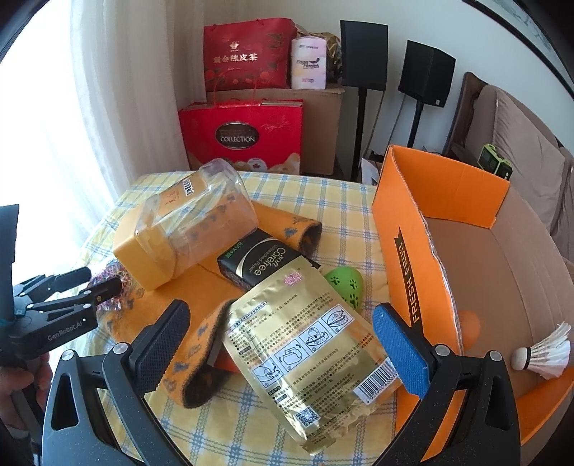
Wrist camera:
Question: From where this photo was taken, how far away is point (208, 145)?
Answer: 0.530 m

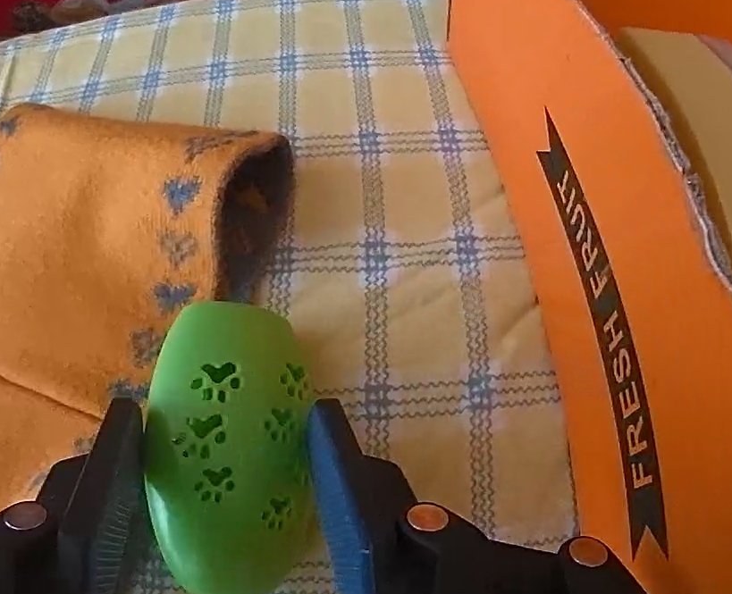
Question: From where this photo was taken, how far away is point (590, 379)?
Answer: 0.124 m

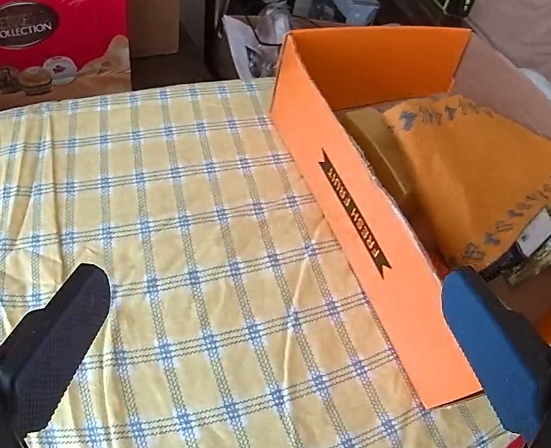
Question: From where this photo was taken, how far away is point (106, 224)?
Answer: 0.278 m

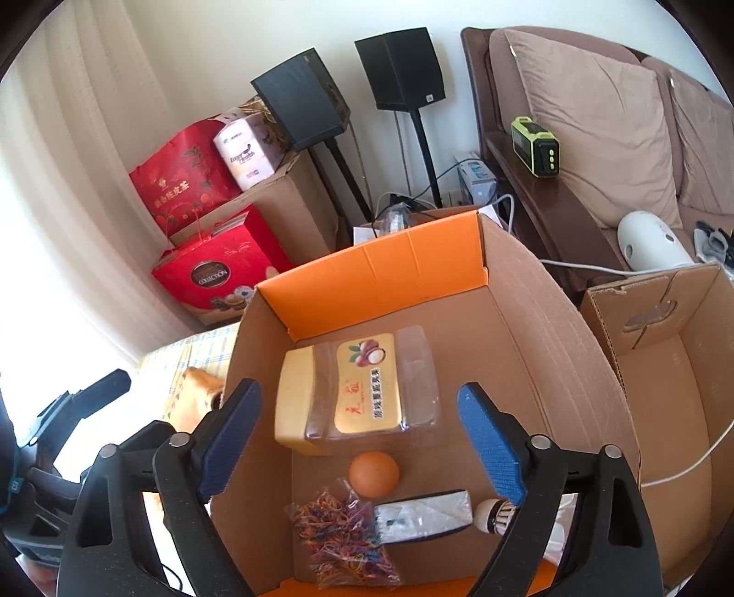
Question: From where this photo was taken, how far away is point (497, 169)?
Answer: 0.640 m

